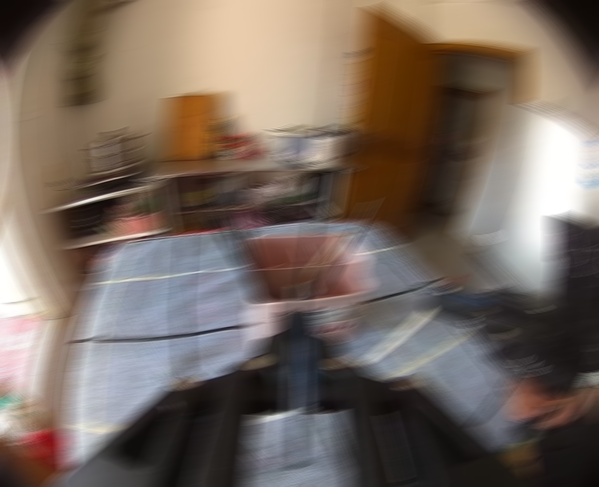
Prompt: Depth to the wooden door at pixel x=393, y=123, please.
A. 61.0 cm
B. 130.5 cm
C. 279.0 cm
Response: B.

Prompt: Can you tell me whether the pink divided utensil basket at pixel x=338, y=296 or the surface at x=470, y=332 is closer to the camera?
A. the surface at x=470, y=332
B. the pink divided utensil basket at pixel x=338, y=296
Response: B.

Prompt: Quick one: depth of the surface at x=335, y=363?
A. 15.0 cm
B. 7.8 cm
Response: B.

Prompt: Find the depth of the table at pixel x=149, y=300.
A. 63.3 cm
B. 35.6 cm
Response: B.

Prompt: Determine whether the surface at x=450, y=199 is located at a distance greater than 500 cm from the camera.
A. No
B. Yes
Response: A.

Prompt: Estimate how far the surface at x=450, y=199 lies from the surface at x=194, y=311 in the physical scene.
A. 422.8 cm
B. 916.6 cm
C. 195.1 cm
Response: A.

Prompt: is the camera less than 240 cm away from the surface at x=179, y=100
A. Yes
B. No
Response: A.

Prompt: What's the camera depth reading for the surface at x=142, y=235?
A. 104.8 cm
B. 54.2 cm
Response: A.

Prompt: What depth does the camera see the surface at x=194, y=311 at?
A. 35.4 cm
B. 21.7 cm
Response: A.

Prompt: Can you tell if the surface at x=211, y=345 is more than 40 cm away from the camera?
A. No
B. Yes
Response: A.

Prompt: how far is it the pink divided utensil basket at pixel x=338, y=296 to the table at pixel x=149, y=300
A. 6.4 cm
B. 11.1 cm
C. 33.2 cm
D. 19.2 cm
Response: C.

